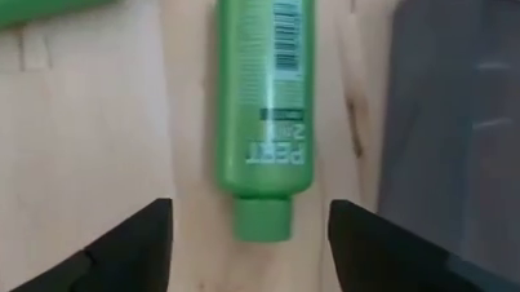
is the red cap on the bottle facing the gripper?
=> The cap does face the gripper, but it's green, not red.
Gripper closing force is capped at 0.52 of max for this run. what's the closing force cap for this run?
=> 0.52 of max
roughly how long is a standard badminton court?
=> A badminton court is about 13.4 m long.
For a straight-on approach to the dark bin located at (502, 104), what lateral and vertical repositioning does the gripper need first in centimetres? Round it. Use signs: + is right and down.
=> [12, -1]
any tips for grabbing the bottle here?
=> Grip gently across its sides, don't crush it
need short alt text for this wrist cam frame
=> Gripper above a bottle on a wooden surface
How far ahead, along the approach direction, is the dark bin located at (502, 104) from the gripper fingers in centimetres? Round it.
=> 8
